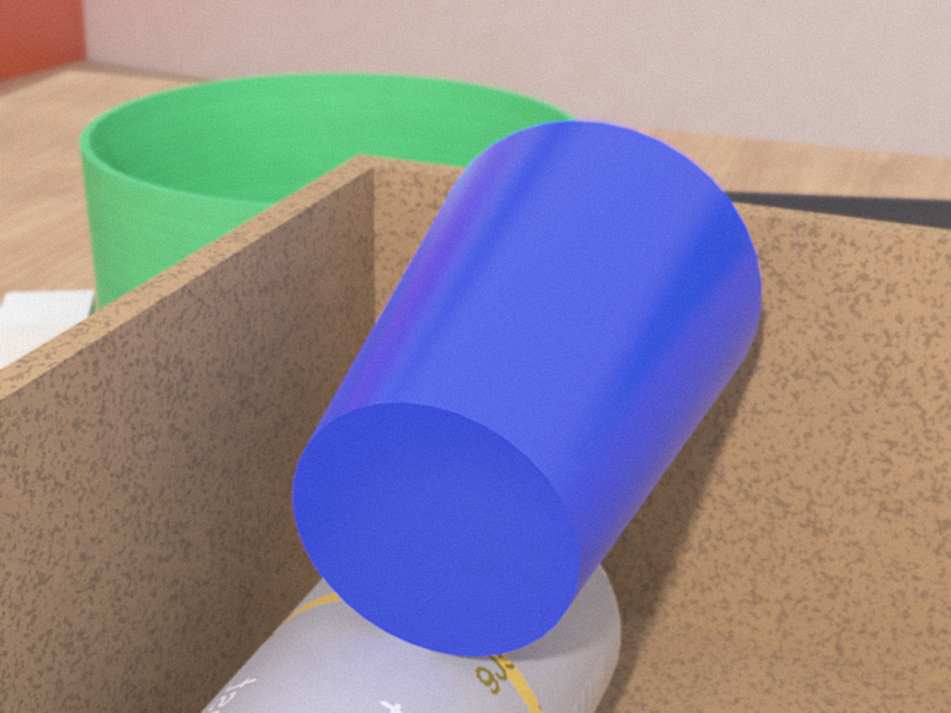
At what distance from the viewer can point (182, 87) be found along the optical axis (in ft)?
1.886

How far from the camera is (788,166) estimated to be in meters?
0.832

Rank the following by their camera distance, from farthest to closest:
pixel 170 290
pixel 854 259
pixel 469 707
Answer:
pixel 854 259 > pixel 170 290 > pixel 469 707

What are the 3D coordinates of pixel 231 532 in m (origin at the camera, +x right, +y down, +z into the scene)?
(-0.056, 0.040, 0.356)

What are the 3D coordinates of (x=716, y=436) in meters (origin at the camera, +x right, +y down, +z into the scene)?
(0.061, 0.020, 0.392)

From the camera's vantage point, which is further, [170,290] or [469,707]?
[170,290]

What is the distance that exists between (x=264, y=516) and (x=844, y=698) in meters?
0.152

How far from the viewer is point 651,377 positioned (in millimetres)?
294

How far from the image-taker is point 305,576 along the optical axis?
1.309 ft

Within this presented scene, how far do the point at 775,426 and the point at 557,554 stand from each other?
0.434 feet

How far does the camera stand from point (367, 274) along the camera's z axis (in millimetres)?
406

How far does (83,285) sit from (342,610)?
0.382 m

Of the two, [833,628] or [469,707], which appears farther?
[833,628]

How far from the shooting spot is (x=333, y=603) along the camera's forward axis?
12.05 inches

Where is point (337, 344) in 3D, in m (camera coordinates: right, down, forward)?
(-0.035, -0.003, 0.395)

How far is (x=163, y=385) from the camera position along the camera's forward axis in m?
0.317

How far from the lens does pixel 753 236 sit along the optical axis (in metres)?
0.369

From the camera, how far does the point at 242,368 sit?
0.348 metres

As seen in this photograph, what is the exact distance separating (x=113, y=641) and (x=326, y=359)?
0.102 metres

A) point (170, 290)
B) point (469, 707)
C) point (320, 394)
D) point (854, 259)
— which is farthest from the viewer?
point (320, 394)

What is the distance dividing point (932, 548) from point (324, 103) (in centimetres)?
31.5

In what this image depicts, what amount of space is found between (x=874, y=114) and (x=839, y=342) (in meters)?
3.370
